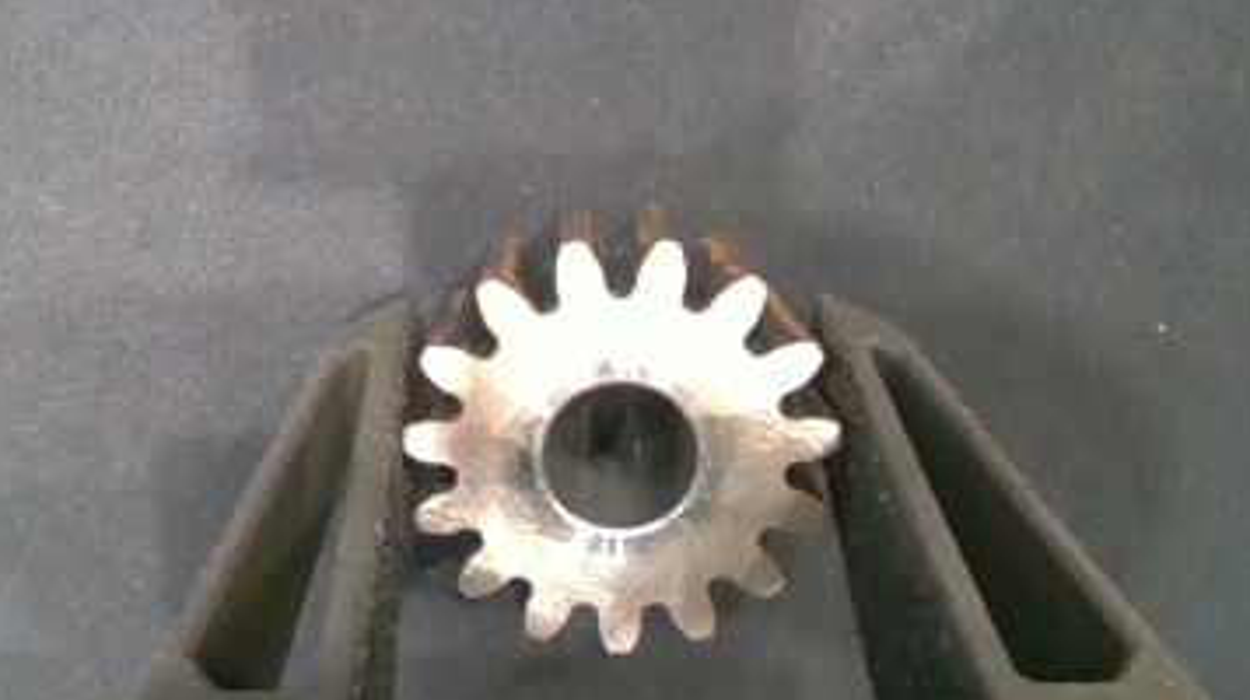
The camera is 13 cm above the table.
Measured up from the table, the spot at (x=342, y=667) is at 6 cm.
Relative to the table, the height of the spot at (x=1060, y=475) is 0 cm.
